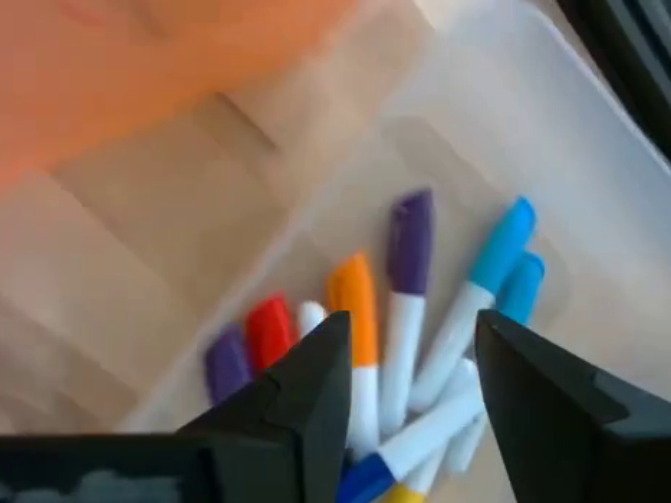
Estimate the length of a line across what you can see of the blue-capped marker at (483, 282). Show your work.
Actual span ≈ 8.9 cm
Edges: (412, 410), (529, 203)
Span in the image = √((529 - 412)² + (410 - 203)²) = 238 px
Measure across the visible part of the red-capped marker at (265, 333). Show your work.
Actual span ≈ 1.5 cm
Edges: (248, 340), (293, 324)
Span in the image = √((293 - 248)² + (340 - 324)²) = 48 px
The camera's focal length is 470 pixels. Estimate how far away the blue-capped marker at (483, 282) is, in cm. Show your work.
Depth = focal length · actual span / span in the image = 470 · 8.9 / 238 = 17.6 cm
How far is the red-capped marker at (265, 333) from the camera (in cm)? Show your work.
Depth = focal length · actual span / span in the image = 470 · 1.5 / 48 = 14.7 cm
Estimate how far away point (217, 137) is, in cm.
15.3
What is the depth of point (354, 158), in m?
0.167
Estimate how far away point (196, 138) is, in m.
0.151
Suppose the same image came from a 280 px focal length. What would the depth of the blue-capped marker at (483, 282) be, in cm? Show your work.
Depth = focal length · actual span / span in the image = 280 · 8.9 / 238 = 10.5 cm
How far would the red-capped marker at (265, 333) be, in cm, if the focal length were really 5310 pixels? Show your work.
Depth = focal length · actual span / span in the image = 5310 · 1.5 / 48 = 165.9 cm
